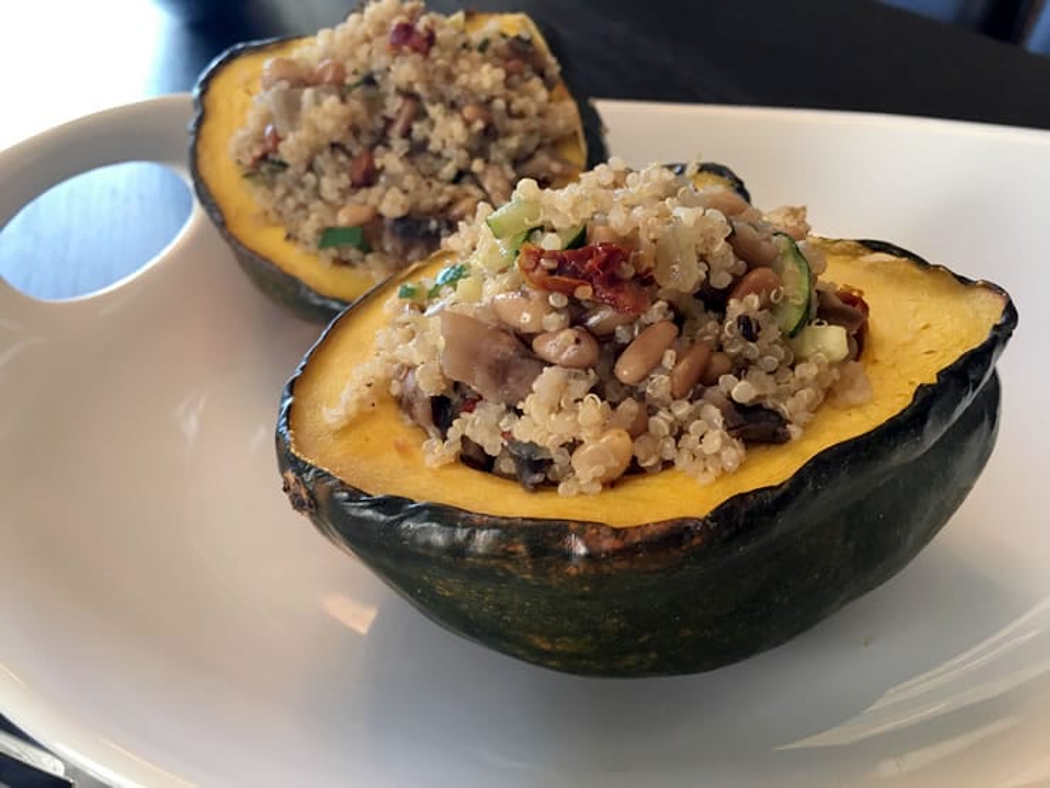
[INFO] distance from camera to the mushroom piece at (487, 358): 29.7 centimeters
[INFO] distance from camera to the acorn squash at (669, 524): 27.6 centimeters
[INFO] distance from camera to the sun-dried tomato piece at (585, 274): 29.3 centimeters
[INFO] distance from camera to the diced zucchini at (792, 286): 30.1 centimeters
